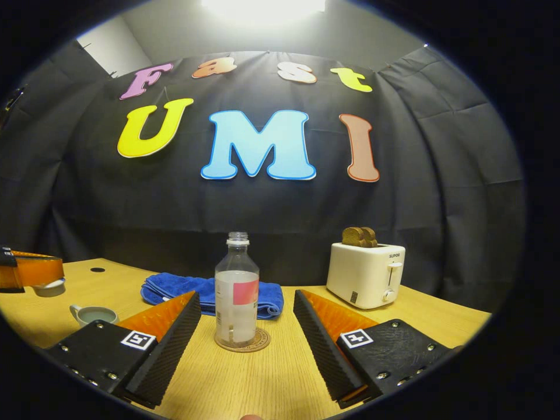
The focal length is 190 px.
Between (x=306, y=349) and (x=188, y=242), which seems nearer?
(x=306, y=349)

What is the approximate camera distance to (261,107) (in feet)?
1.953

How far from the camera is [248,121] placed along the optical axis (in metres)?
0.574

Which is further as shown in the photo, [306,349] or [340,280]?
[340,280]

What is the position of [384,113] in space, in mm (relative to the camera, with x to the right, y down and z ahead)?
(515, -500, 659)

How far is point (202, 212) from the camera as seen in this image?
0.519 meters

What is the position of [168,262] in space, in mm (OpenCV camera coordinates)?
(-352, 193, 501)

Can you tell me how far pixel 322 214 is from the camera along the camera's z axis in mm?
554

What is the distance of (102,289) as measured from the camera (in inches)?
10.20

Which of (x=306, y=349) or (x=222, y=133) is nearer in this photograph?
(x=306, y=349)

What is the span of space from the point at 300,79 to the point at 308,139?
421 mm

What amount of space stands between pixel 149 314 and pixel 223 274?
122mm

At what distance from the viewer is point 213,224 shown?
51.9 cm

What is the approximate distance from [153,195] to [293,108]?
616 mm

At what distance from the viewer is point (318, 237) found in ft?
1.792

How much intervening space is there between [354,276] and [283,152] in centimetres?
44.6

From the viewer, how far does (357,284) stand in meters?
0.357
